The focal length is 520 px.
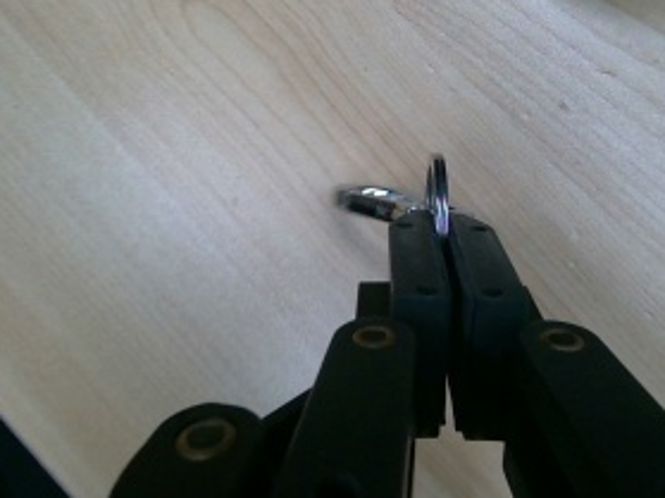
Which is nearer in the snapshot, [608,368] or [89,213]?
[608,368]

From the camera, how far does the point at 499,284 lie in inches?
3.14

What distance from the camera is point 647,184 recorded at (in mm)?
139

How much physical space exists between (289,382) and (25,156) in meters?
0.11

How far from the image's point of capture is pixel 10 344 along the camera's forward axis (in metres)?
0.18

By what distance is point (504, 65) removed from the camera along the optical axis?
0.483 ft

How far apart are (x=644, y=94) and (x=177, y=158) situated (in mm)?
142

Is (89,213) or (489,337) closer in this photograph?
(489,337)

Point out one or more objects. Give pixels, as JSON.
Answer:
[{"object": "key ring", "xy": [439, 191]}]

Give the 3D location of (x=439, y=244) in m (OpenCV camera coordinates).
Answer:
(0.021, -0.001, 0.099)

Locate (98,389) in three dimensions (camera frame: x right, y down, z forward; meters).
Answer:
(-0.073, 0.045, 0.175)

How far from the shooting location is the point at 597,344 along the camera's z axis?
0.224ft

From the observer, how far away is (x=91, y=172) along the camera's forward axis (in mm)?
175

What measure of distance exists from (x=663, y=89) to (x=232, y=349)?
15.0 cm

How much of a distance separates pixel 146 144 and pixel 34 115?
40 millimetres

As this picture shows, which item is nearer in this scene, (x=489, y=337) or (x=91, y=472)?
(x=489, y=337)

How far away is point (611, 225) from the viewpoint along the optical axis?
0.14 m

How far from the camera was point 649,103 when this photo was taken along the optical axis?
0.14 m
